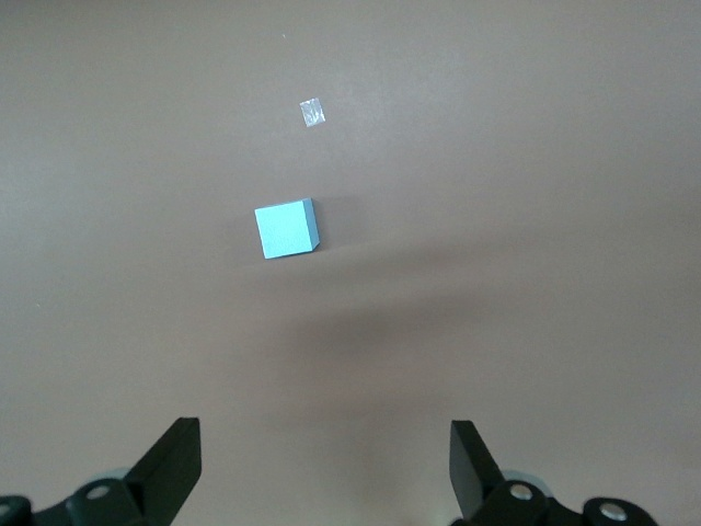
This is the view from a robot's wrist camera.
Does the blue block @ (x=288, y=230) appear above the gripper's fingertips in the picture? yes
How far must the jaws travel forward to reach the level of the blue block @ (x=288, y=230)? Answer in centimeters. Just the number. 34.0
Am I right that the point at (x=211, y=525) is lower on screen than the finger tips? yes
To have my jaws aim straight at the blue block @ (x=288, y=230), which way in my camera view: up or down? up
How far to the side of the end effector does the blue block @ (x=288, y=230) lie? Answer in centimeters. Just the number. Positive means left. +6.6
